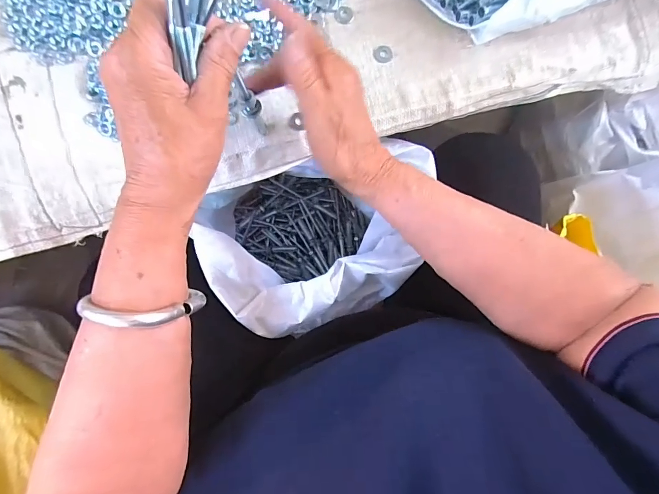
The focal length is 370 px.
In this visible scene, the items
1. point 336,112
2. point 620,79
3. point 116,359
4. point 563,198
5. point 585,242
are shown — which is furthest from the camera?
point 563,198

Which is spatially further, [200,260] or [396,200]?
[200,260]

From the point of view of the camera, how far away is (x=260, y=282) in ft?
1.464

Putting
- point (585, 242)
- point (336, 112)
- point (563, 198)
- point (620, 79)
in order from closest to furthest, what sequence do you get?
point (336, 112) → point (620, 79) → point (585, 242) → point (563, 198)

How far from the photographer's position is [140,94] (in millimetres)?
201

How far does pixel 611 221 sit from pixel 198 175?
629mm

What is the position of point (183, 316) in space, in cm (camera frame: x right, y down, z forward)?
(-9.9, 4.7, 25.2)

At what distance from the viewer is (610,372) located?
23.2 centimetres

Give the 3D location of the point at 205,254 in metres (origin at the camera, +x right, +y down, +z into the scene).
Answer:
(-0.133, 0.008, 0.397)

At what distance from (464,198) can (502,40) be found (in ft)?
0.768

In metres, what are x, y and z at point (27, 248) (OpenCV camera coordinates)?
(-0.270, 0.001, 0.332)

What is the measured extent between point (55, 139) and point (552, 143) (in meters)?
0.688

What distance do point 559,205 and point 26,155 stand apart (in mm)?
700

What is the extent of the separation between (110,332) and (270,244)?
48.4cm

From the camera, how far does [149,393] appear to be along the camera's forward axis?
0.764ft

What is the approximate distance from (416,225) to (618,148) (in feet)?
1.679

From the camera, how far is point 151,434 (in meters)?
0.232

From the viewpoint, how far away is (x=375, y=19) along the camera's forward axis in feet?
1.281

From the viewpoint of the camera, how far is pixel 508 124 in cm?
68.6

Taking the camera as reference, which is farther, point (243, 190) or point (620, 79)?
point (243, 190)

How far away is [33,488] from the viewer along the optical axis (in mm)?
215

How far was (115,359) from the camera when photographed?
223mm

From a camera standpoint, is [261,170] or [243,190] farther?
[243,190]
